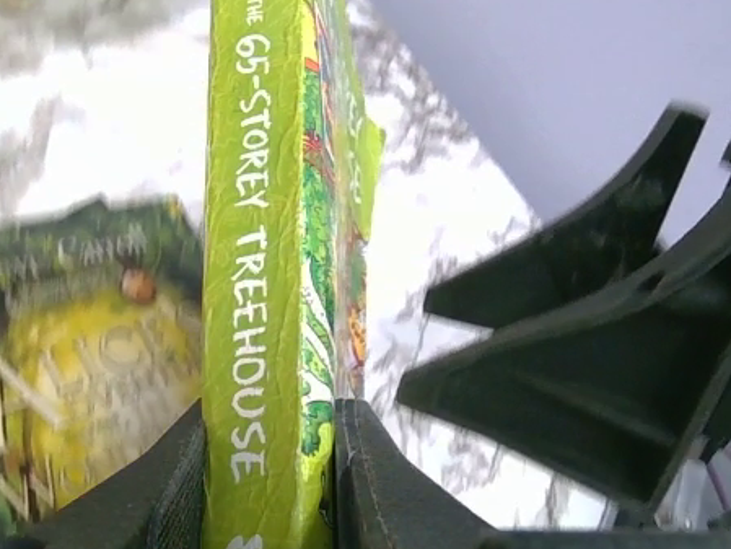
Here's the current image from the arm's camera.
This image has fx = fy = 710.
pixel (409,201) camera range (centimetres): 54
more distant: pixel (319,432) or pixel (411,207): pixel (411,207)
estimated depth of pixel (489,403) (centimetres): 21
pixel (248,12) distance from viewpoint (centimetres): 15
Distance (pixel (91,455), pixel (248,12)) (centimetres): 18
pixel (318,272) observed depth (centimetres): 13
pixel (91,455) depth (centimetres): 26
